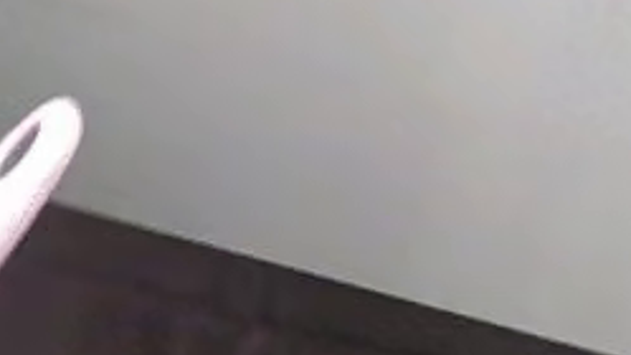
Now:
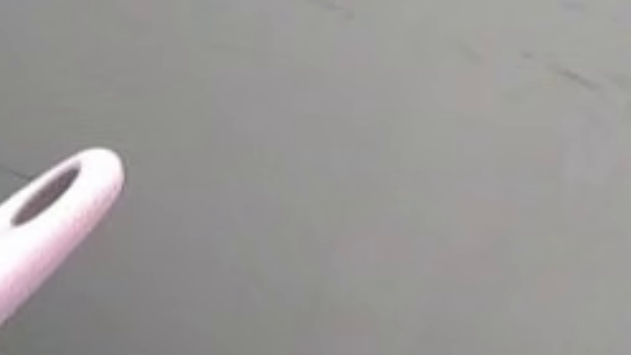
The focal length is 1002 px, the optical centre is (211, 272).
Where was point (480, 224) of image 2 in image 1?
[578, 6]
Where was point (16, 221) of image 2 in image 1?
out of view
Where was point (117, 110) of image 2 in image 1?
out of view
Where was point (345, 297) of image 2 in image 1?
[443, 98]
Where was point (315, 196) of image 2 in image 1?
out of view
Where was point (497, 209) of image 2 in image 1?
out of view
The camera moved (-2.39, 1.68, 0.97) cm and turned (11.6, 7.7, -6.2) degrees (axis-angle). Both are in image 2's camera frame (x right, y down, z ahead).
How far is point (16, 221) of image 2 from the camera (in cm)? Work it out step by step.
In image 1: out of view, so can't triangulate
Depth ≈ 12.9 cm
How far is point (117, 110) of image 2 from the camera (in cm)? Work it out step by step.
In image 1: out of view, so can't triangulate
Depth ≈ 67.8 cm
